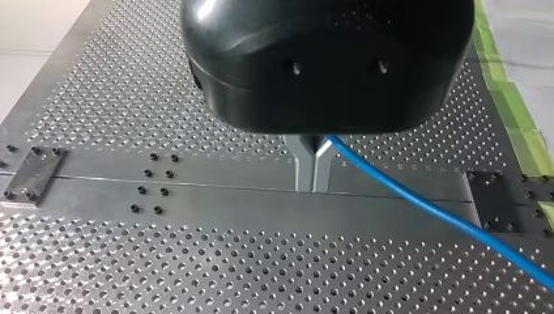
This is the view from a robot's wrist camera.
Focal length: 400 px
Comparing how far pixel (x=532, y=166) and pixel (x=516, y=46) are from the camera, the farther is pixel (x=516, y=46).
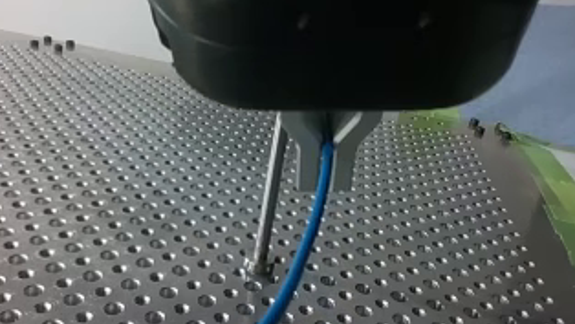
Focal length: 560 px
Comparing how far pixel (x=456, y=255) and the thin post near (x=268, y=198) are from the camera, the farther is pixel (x=456, y=255).
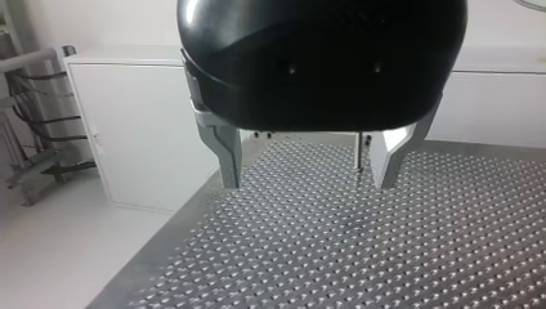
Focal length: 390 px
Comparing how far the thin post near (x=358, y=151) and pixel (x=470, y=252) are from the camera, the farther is the thin post near (x=358, y=151).
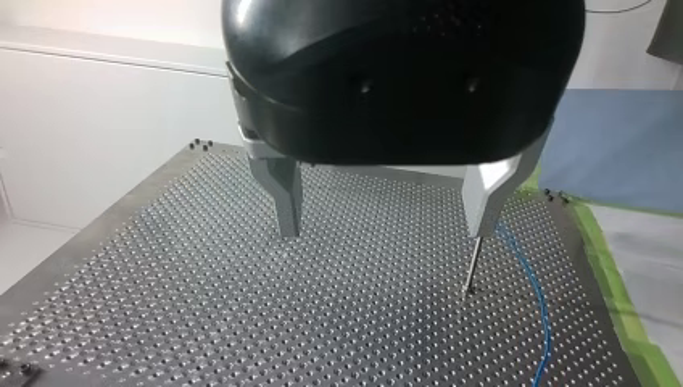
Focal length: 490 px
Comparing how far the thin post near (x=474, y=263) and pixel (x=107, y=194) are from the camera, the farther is pixel (x=107, y=194).
